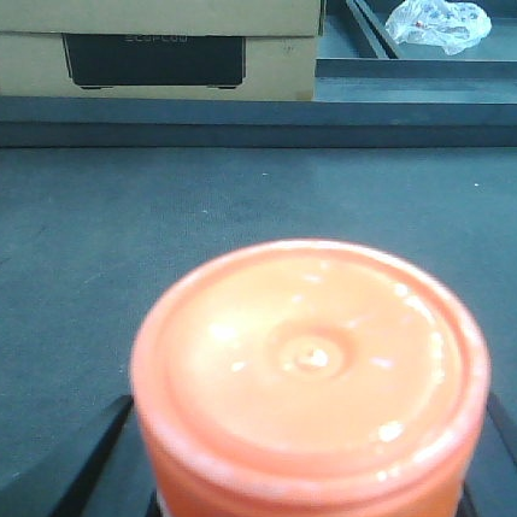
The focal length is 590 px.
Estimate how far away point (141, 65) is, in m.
0.772
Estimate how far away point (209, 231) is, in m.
0.727
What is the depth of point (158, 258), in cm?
68.3
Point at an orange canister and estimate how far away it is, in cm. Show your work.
Location: (312, 374)
Endpoints: (136, 409), (483, 409)
Size in pixels = 483 - 136 = 347 px
True size ≈ 4.8 cm
Distance from the camera = focal length · true size / size in pixels = 590 · 4.8 / 347 = 8.2 cm
